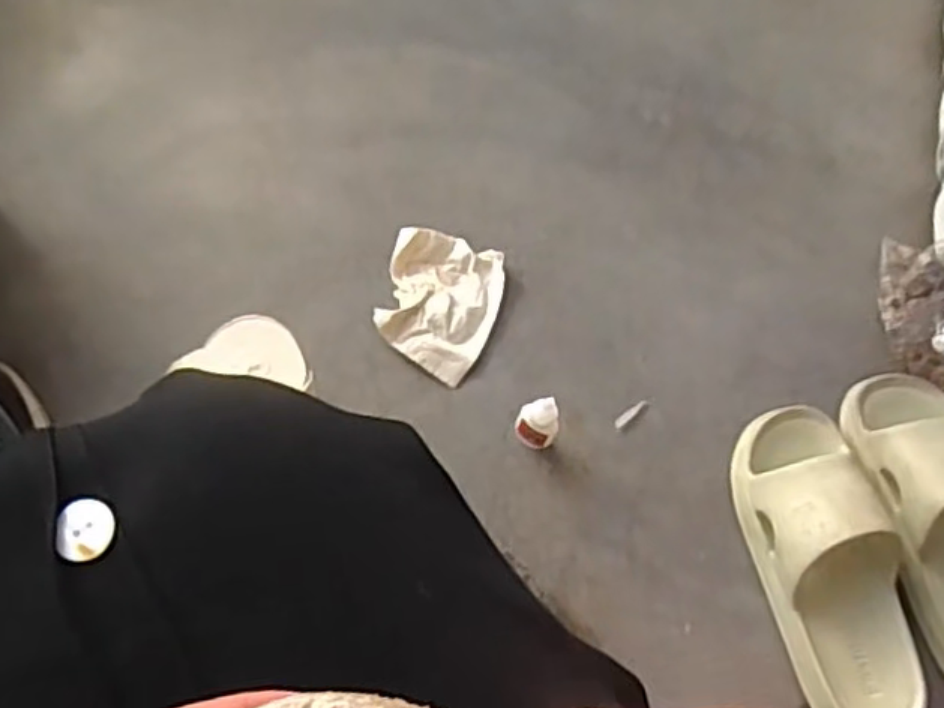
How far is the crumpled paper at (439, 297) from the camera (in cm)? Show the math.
Edge pixels: (462, 238), (420, 369)
Physical size: about 12.1 cm
Size in the image = sqrt((462 - 420)^2 + (369 - 238)^2) = 138 px
Focal length: about 930 px
Depth = focal length * physical size / size in the image = 930 * 12.1 / 138 = 81.5 cm
